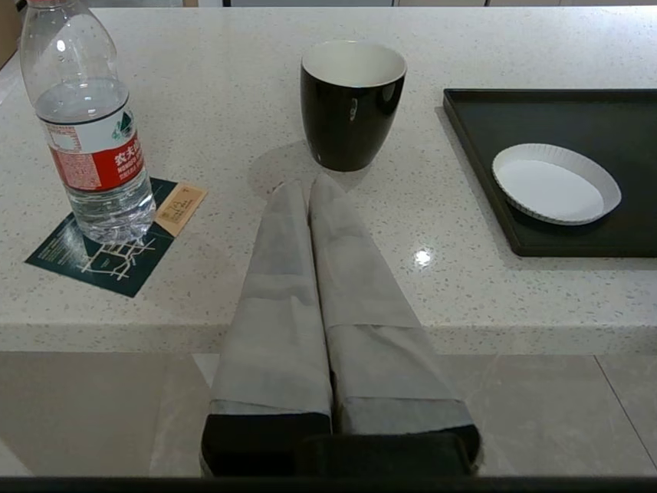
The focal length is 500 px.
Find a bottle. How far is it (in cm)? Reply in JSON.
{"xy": [77, 91], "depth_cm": 30.9}
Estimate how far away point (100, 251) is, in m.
0.391
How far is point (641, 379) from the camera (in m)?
1.187
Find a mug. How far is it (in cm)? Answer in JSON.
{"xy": [353, 70], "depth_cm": 46.9}
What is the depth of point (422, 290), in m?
0.368
